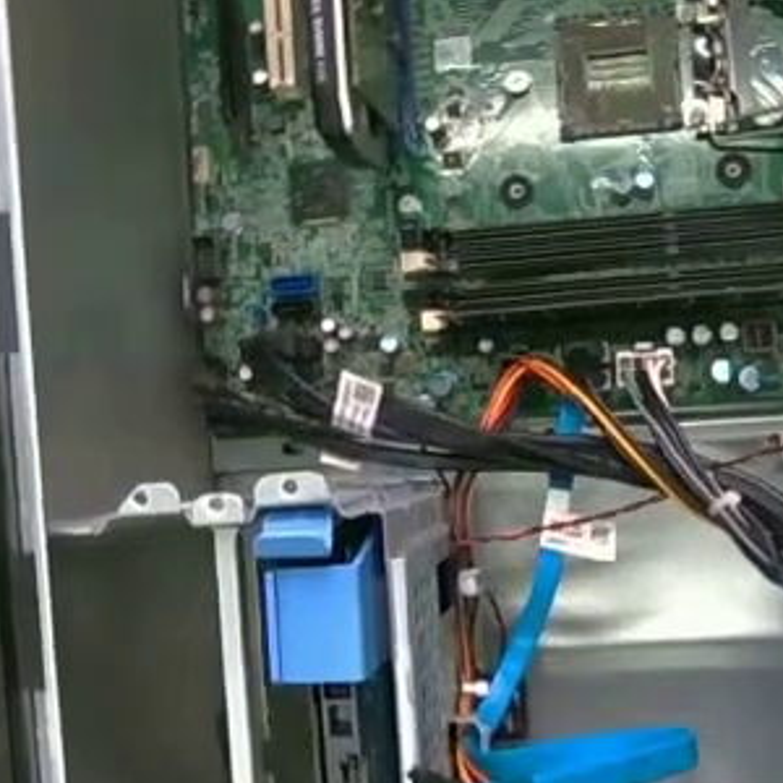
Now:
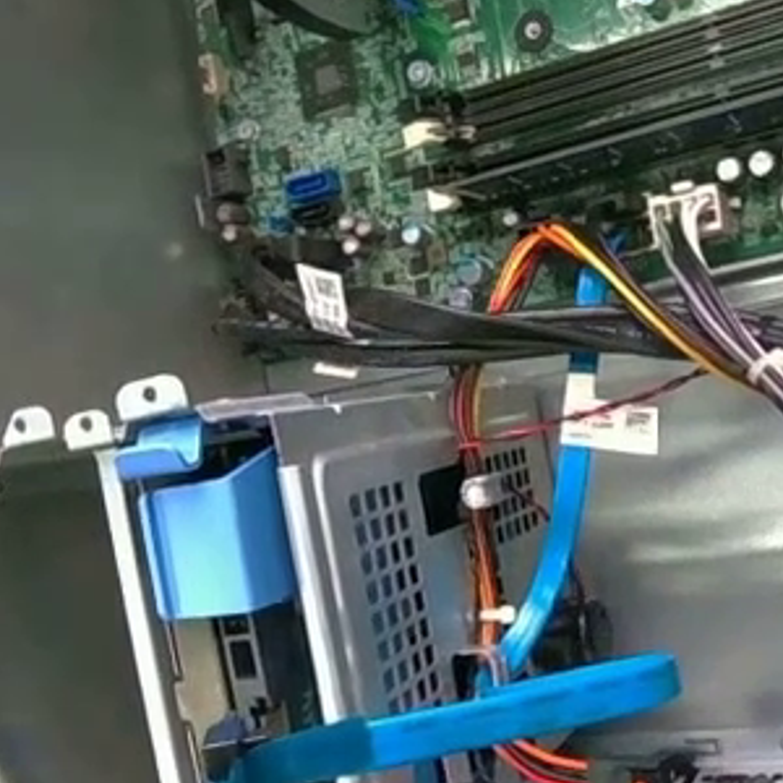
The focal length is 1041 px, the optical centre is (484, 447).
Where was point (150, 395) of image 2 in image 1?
[290, 487]
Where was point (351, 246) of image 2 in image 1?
[331, 346]
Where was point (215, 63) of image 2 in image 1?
[207, 156]
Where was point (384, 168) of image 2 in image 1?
[364, 280]
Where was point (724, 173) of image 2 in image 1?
[671, 338]
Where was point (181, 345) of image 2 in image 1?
[163, 415]
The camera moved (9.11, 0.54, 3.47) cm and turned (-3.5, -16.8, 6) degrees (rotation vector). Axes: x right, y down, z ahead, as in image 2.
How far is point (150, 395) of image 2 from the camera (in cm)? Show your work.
Same point in image 1: (290, 487)
Lens distortion: small
Without the rotation = (290, 487) rotated by (3.5, 16.8, -6) degrees = (599, 427)
Disparity in x = 599 − 150 = 449 px
Pixels from centre = 599 − 484 = 115 px
Depth = (focal length × move right − pixels from centre × move ahead) / disparity = (1041 × 9.11 − 115 × 3.47) / 449 = (9483.51 − 399.05) / 449 = 9084.46 / 449 = 20.2 cm
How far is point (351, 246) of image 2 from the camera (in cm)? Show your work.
Same point in image 1: (331, 346)
Lens distortion: small
Without the rotation = (331, 346) rotated by (3.5, 16.8, -6) degrees = (625, 282)
Disparity in x = 625 − 351 = 274 px
Pixels from centre = 625 − 484 = 141 px
Depth = (focal length × move right − pixels from centre × move ahead) / disparity = (1041 × 9.11 − 141 × 3.47) / 274 = (9483.51 − 489.27) / 274 = 8994.24 / 274 = 32.8 cm
